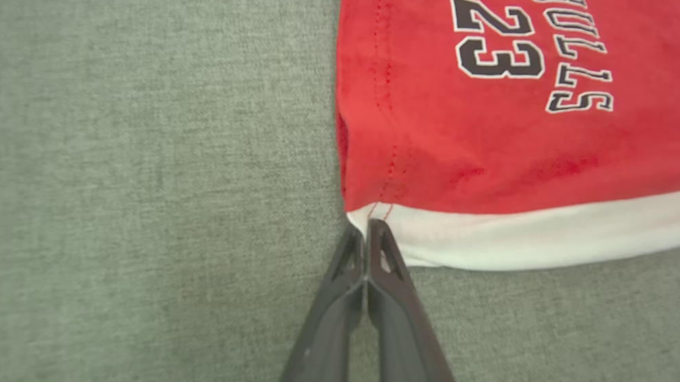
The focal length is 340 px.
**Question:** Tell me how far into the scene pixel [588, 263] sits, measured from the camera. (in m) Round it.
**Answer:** 0.10 m

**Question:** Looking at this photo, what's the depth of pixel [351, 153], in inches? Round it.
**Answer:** 4 in

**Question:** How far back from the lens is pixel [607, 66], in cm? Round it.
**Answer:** 11 cm

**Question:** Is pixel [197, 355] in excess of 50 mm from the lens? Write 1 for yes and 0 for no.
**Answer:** 1

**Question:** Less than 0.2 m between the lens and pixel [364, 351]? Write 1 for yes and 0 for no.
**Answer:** 1

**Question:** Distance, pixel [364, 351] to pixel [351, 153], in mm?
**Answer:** 54 mm

